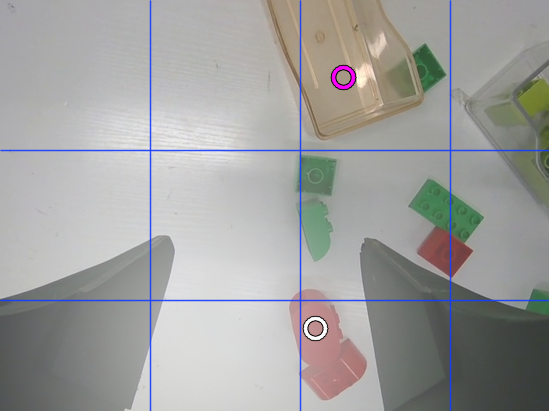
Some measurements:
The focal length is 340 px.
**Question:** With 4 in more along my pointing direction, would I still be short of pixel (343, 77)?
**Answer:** Yes.

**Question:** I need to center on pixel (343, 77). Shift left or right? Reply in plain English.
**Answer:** Aligning the TCP with pixel (343, 77) requires a shift to the right.

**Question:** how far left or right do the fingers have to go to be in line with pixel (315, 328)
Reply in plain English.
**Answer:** Measured left/right from the fingertips, pixel (315, 328) sits 1.6 in to the right.

